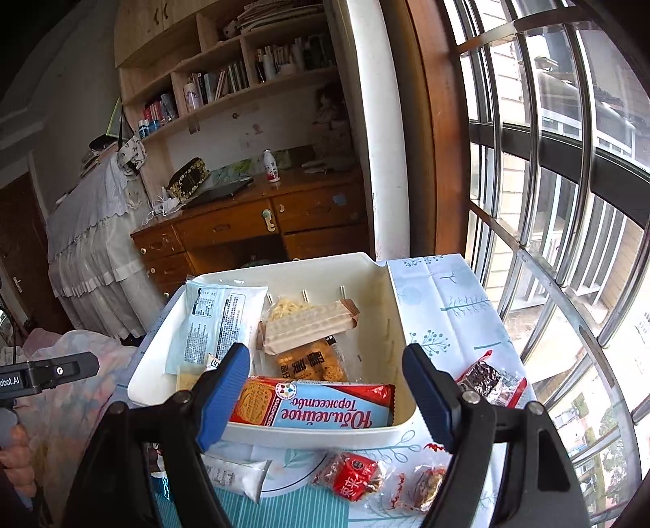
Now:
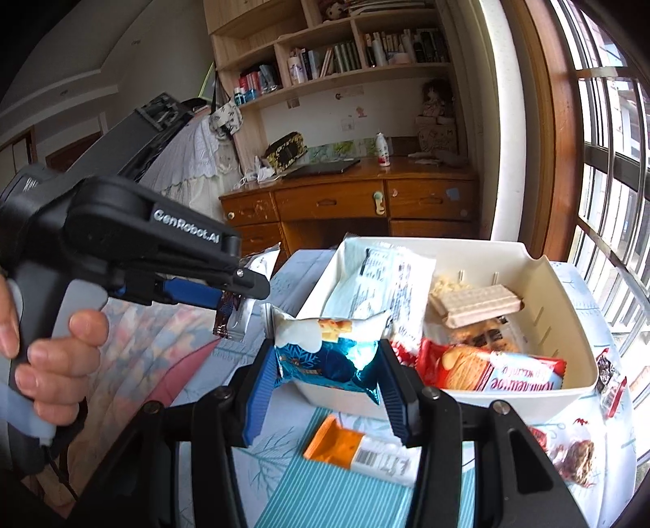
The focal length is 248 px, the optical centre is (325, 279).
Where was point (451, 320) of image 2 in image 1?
[268, 347]
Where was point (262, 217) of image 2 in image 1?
[169, 250]
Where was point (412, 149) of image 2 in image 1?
[308, 158]
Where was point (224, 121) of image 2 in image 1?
[129, 157]
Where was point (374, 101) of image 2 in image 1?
[269, 115]
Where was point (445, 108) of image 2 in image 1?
[337, 112]
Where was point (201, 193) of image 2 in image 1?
[115, 231]
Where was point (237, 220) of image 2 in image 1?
[149, 255]
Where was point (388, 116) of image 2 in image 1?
[283, 129]
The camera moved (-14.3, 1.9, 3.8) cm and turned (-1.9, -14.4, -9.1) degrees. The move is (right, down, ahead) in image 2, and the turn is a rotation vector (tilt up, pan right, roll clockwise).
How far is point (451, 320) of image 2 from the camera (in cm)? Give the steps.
Match in image 1: (268, 347)
Lens distortion: too large to triangulate
Estimated depth ≈ 24.2 cm
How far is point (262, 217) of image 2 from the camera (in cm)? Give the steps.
Match in image 1: (169, 250)
Lens distortion: too large to triangulate
Estimated depth ≈ 112.6 cm
